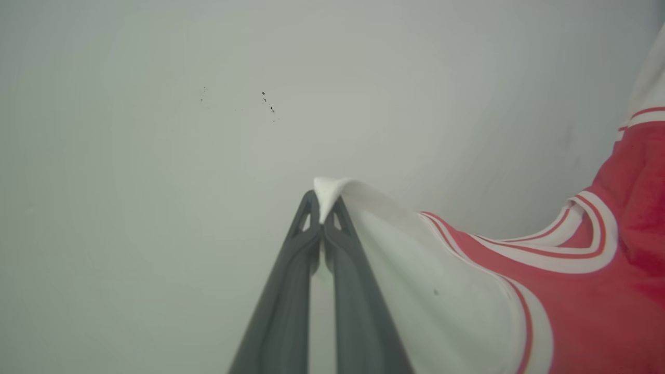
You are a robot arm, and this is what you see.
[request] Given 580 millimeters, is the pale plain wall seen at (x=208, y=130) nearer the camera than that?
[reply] Yes
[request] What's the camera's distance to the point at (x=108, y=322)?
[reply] Approximately 41.0 centimeters.
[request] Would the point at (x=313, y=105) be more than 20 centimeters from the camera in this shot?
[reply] Yes
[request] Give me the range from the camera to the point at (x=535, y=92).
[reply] Its depth is about 49.4 centimeters.
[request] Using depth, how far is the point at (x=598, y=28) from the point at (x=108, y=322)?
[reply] Looks like 110.9 centimeters.
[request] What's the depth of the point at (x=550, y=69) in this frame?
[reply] Somewhere near 49.1 centimeters.
